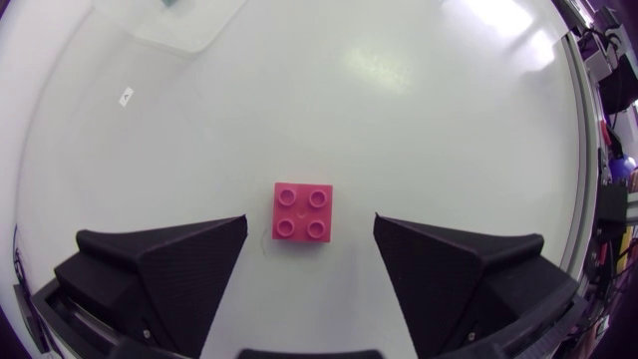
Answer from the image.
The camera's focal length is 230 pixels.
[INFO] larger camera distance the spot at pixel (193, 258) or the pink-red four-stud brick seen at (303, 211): the pink-red four-stud brick seen at (303, 211)
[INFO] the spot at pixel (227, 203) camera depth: 13.8 cm
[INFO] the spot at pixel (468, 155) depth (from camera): 13.8 cm
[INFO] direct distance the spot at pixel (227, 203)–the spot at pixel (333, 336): 11.6 cm
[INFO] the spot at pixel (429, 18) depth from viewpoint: 16.1 cm
